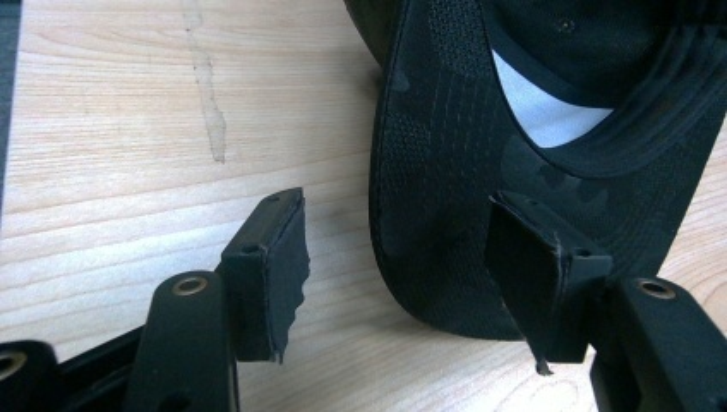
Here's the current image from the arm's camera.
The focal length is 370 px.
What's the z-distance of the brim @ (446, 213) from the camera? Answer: Depth: 11.4 centimetres.
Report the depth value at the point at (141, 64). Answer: Maybe 18.8 centimetres.
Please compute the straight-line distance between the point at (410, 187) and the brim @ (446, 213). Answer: 1.6 centimetres or so.
